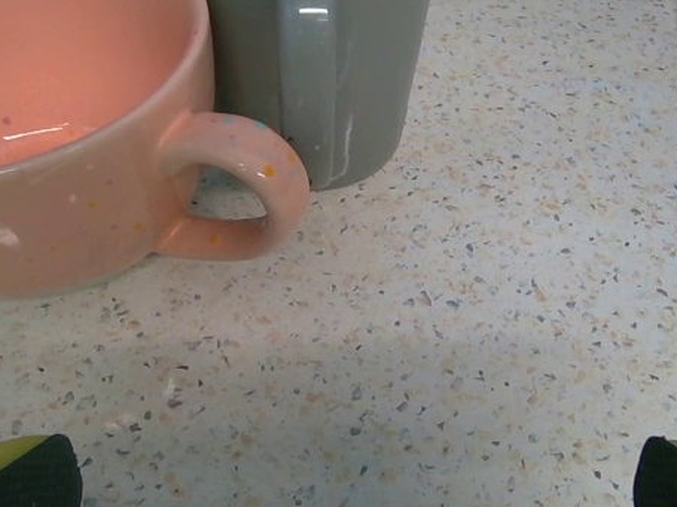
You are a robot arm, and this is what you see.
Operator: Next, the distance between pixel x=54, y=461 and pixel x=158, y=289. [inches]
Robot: 4.2 inches
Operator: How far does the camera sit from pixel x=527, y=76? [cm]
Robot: 27.6 centimetres
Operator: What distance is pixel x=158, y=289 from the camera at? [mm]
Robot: 193 millimetres
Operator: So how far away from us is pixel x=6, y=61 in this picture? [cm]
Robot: 19.0 centimetres
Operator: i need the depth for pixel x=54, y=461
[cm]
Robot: 8.9 centimetres
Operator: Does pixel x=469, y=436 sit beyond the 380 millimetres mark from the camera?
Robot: no
